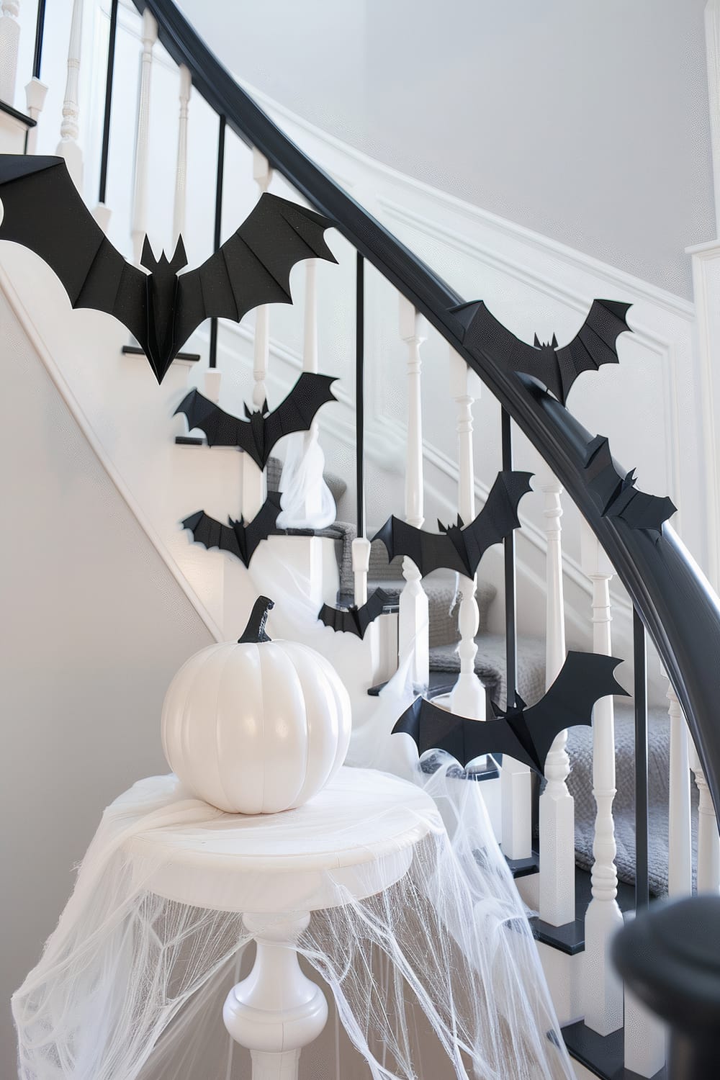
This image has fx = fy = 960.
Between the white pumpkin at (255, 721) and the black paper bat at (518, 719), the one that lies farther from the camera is the black paper bat.
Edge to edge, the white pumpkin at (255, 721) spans 210 mm.
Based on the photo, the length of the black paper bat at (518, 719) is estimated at 305 mm.
